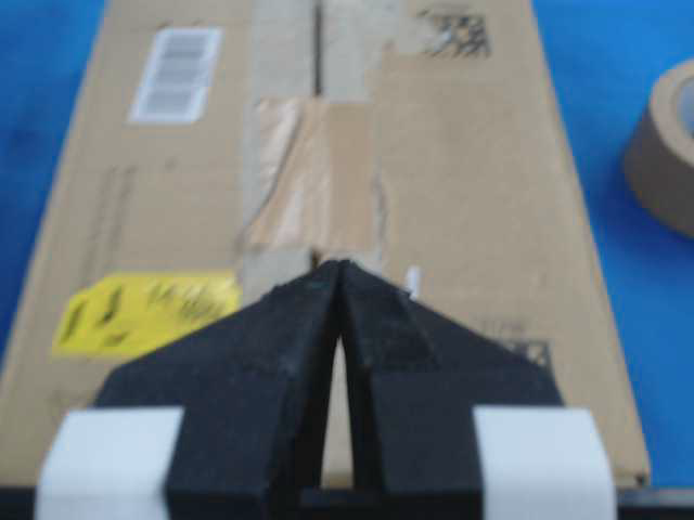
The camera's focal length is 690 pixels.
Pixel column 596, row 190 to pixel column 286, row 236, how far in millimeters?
242 mm.
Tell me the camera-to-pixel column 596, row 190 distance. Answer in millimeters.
418 mm.
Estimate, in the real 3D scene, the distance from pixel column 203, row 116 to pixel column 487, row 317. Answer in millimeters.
145 mm.
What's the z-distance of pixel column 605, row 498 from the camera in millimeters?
63 mm.
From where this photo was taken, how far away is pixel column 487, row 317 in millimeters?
241 mm.
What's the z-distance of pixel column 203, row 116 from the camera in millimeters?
292 mm.
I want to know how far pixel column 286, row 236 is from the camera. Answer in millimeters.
256 mm.
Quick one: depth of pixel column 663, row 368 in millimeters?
350 mm.
